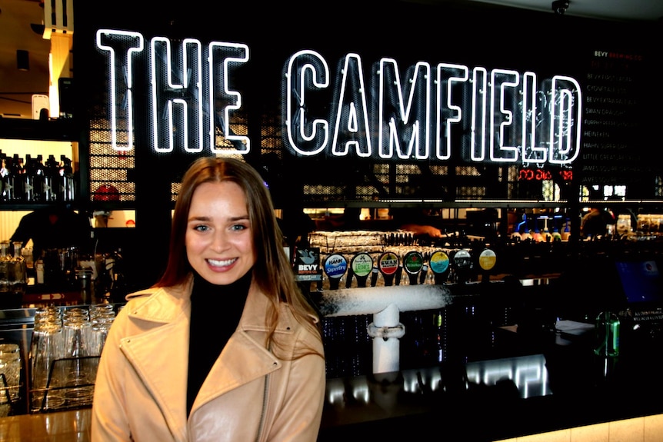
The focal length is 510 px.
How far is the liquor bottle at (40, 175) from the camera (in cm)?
376.6
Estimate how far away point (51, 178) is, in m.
3.791
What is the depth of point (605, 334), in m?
2.404
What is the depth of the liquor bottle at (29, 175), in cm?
370.1
